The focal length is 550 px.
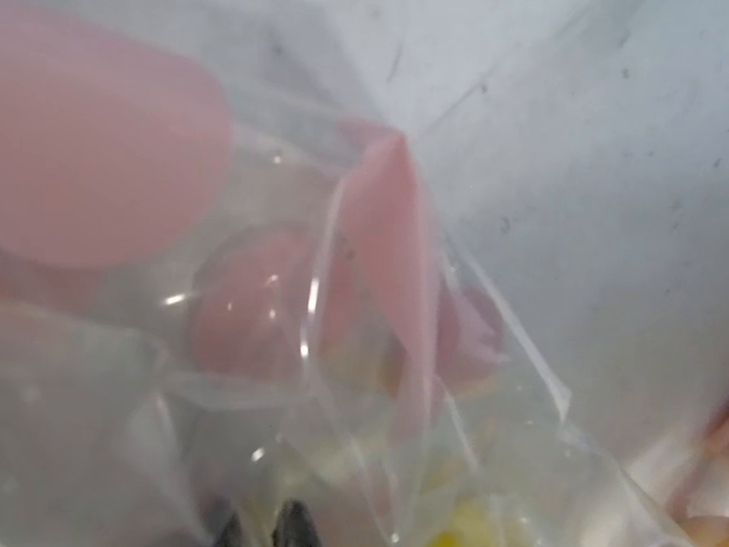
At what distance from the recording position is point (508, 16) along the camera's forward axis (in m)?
0.081

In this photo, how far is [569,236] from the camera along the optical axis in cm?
11.6

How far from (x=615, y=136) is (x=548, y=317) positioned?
0.120 feet

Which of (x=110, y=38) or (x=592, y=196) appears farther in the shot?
(x=592, y=196)

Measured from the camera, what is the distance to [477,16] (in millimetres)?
78

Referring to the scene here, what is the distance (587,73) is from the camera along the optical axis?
3.80 inches

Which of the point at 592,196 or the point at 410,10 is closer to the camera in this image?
the point at 410,10

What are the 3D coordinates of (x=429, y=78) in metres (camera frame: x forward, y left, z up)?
(0.078, -0.009, 0.026)

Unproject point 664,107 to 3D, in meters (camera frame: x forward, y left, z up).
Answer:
(0.114, -0.056, 0.030)

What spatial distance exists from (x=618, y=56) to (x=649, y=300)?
0.225 feet

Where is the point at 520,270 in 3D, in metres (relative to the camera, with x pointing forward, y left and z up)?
(0.111, -0.028, 0.001)

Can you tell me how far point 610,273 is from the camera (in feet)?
0.432

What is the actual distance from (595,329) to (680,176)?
3.6 centimetres

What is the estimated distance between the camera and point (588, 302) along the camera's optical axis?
0.434 ft

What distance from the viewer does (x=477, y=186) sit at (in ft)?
0.306

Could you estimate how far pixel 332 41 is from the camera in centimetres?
6.6

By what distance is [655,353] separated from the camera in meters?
0.166

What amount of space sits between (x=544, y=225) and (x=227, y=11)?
73mm

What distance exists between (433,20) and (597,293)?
0.260 feet

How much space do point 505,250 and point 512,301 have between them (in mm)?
13
